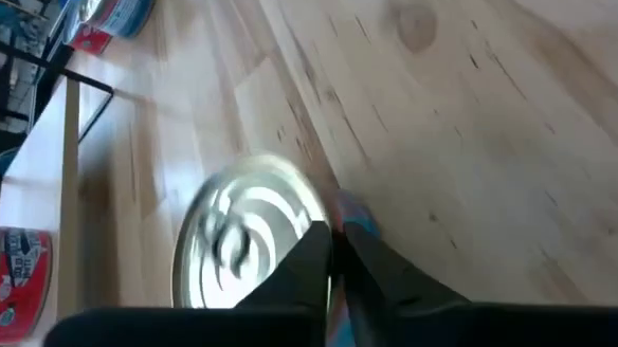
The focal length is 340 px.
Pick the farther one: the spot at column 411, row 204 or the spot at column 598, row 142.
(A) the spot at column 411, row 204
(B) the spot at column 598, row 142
(A)
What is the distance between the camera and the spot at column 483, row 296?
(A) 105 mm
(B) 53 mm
(A)
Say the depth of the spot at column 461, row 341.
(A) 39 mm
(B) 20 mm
(A)
